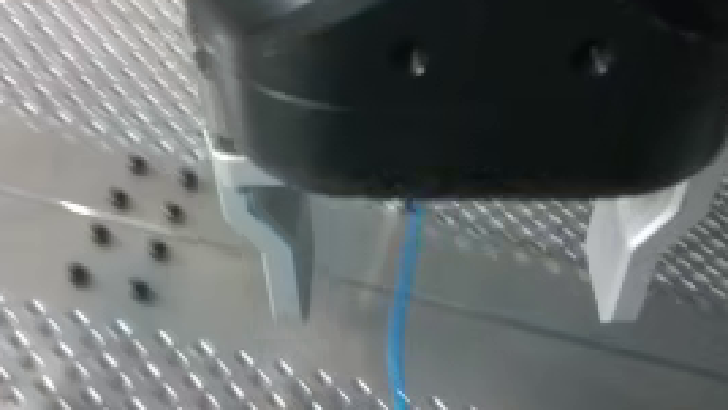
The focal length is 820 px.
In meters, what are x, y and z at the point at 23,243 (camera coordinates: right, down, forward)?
(-0.174, 0.020, 0.428)

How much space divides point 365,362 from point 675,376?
0.183 metres

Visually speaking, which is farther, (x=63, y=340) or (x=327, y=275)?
(x=327, y=275)

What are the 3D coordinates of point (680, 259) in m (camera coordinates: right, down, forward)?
(0.210, 0.036, 0.543)

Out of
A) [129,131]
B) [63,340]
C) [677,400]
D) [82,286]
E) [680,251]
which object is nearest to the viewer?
[63,340]

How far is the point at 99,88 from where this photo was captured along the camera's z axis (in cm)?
53.5

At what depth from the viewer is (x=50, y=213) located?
0.448 m

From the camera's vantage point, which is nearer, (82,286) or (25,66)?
(82,286)

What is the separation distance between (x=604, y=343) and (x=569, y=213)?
0.112m

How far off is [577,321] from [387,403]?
0.138 m

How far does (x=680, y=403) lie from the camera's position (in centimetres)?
44.8

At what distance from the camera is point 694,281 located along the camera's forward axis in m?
0.531

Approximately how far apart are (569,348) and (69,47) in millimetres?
373

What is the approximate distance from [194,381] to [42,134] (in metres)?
0.192

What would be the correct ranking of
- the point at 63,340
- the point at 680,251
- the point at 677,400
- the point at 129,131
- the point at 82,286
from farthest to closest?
the point at 680,251, the point at 129,131, the point at 677,400, the point at 82,286, the point at 63,340

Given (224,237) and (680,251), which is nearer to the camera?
(224,237)

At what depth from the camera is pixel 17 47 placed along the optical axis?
545 millimetres

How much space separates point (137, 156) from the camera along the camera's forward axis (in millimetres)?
493

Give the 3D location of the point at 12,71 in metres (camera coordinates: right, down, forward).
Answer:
(-0.217, -0.082, 0.525)

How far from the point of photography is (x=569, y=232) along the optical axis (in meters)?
0.539

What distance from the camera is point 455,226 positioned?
51.6 cm

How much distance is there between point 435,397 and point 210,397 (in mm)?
112

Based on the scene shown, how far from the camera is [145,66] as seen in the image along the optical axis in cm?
56.2
